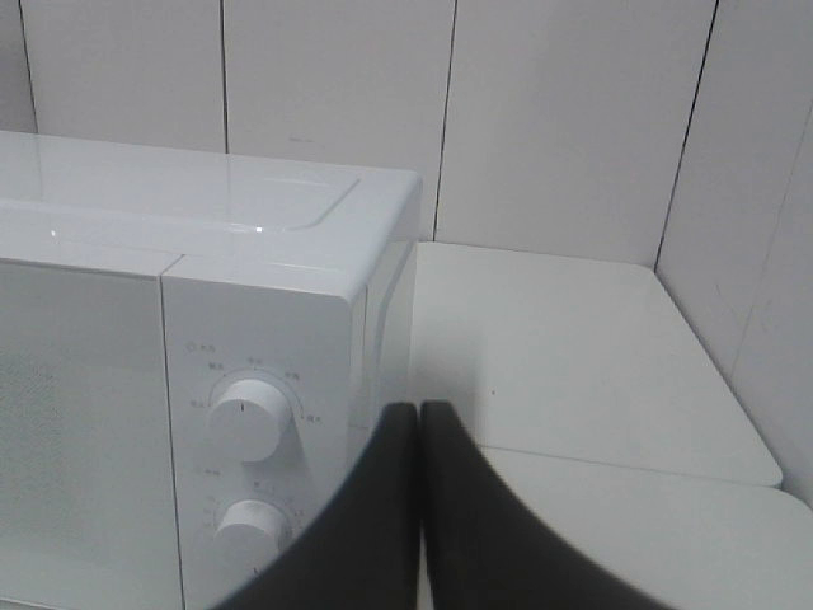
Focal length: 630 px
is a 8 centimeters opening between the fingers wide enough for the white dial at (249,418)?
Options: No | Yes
Yes
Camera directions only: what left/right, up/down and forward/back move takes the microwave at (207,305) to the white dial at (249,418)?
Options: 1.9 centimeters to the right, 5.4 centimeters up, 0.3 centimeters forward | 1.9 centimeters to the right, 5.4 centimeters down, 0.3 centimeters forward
1.9 centimeters to the right, 5.4 centimeters down, 0.3 centimeters forward
